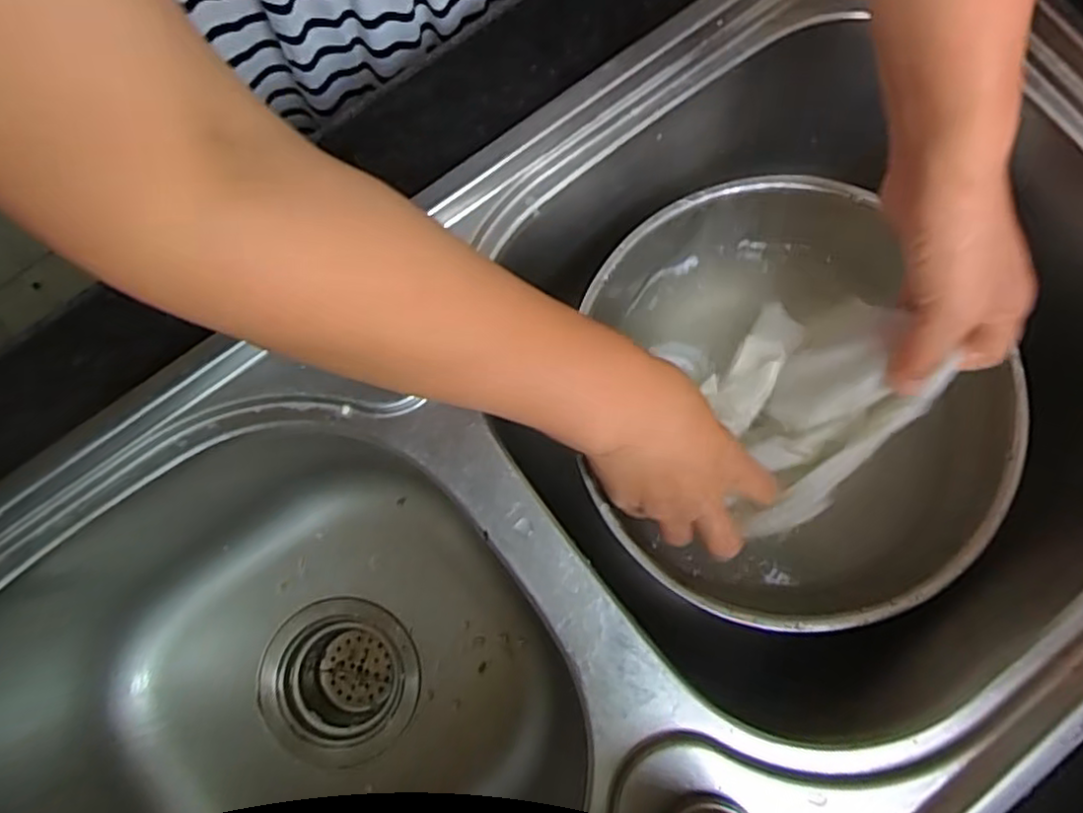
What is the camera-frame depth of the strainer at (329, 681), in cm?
49.0
